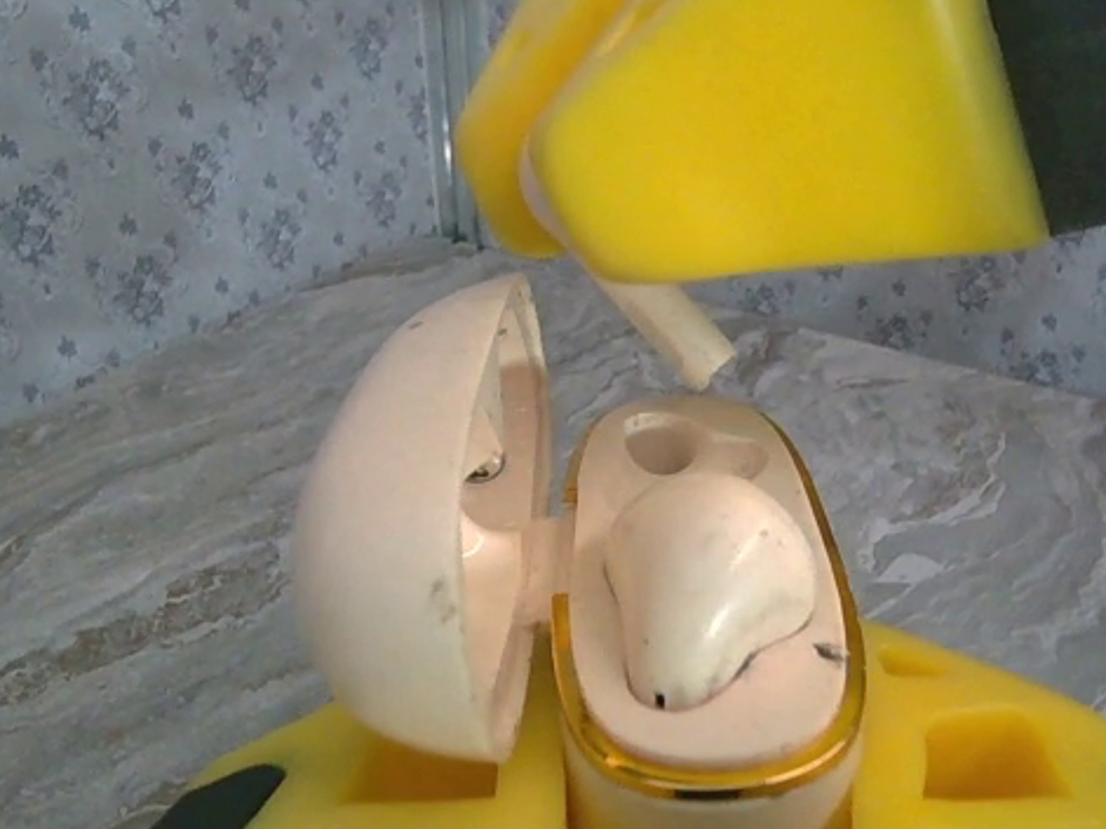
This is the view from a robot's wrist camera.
Prompt: A vertical partition drawn in the image halfway between the seated earbud at pixel (710,564) and the lid at pixel (416,562) splits the picture in two. Which part holds the lid at pixel (416,562): right or left?
Response: left

Prompt: Is it untrue that the lid at pixel (416,562) is not left of the seated earbud at pixel (710,564)?
Response: yes

